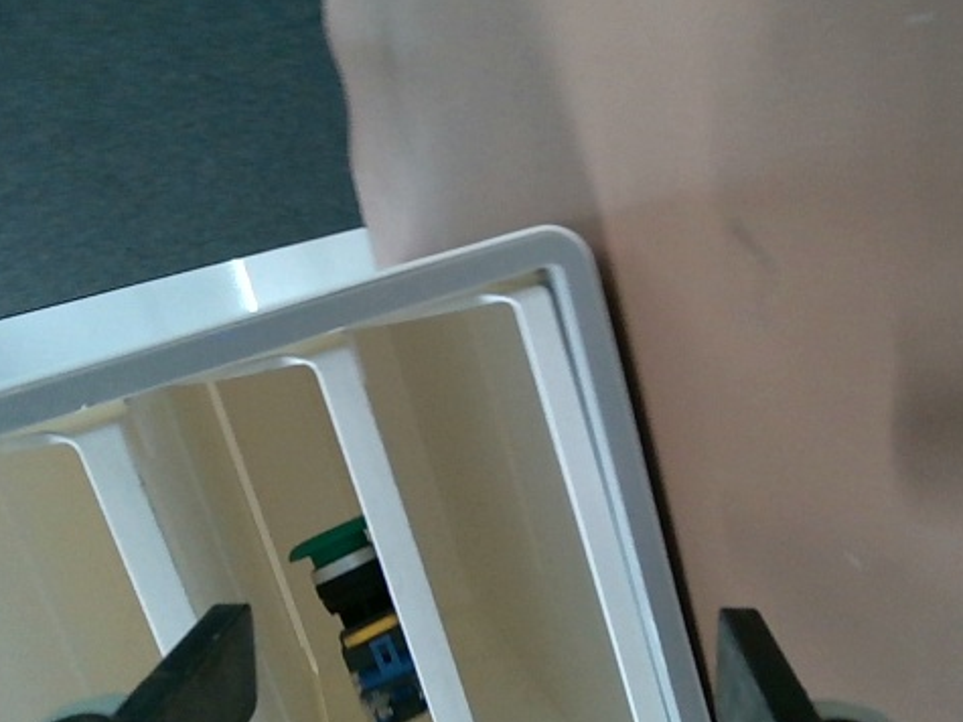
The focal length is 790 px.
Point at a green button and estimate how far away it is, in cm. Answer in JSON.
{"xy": [359, 619], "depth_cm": 30.2}
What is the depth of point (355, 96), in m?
0.545
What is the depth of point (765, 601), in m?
0.229
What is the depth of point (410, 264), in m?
0.238
